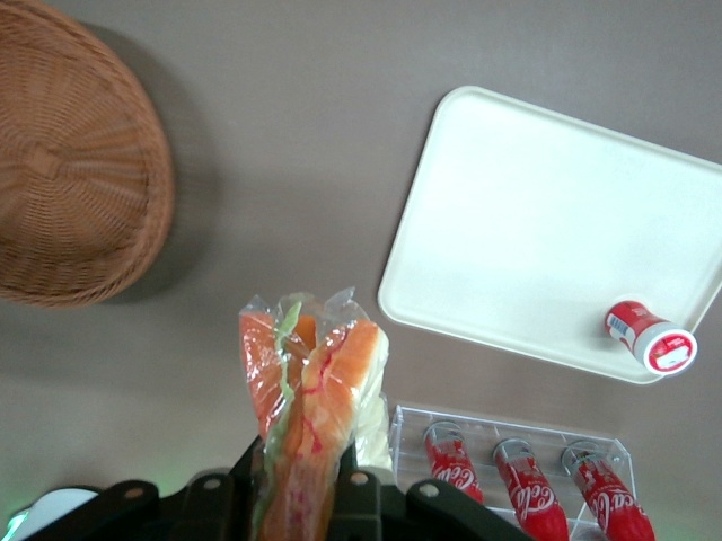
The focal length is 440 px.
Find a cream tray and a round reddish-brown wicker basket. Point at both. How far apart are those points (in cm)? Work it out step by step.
Cream tray: at (531, 215), depth: about 48.0 cm
Round reddish-brown wicker basket: at (69, 157), depth: about 44.5 cm
Gap in the image plane: about 48.9 cm
Depth gap = 48.0 - 44.5 = 3.5 cm
Distance = sqrt(gap in the image plane^2 + depth gap^2) = sqrt(48.9^2 + 3.5^2) = 49.0 cm
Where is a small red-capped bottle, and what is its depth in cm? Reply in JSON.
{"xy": [650, 336], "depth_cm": 46.1}
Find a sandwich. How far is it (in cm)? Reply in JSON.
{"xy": [311, 388], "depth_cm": 14.6}
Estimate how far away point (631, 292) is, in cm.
51.1
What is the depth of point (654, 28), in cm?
42.2
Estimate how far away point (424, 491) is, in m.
0.106
